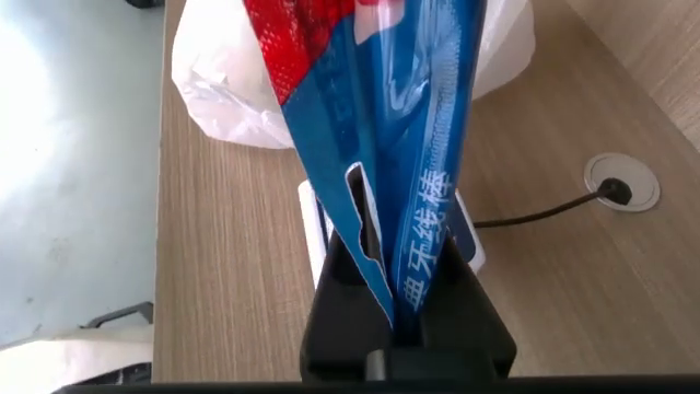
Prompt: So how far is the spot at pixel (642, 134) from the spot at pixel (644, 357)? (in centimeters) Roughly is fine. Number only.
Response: 19

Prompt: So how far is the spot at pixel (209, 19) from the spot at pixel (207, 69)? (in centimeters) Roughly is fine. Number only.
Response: 4

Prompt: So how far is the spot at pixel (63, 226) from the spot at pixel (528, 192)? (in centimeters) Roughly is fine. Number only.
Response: 138

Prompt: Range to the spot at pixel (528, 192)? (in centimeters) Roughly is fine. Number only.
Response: 28

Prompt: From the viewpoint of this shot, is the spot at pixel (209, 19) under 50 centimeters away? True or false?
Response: true

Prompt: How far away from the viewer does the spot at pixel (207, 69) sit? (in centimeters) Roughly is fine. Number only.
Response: 29

